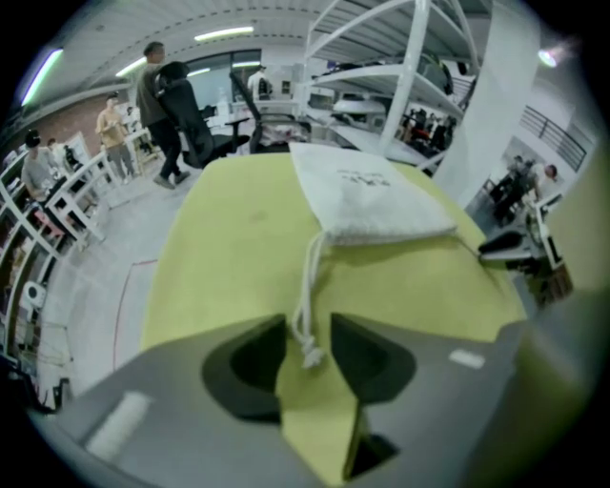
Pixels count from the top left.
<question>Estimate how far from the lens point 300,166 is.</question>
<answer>0.241 m</answer>
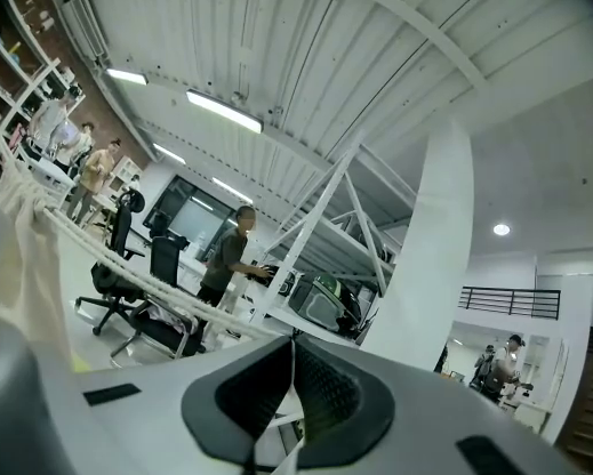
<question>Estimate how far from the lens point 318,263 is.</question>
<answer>1.510 m</answer>
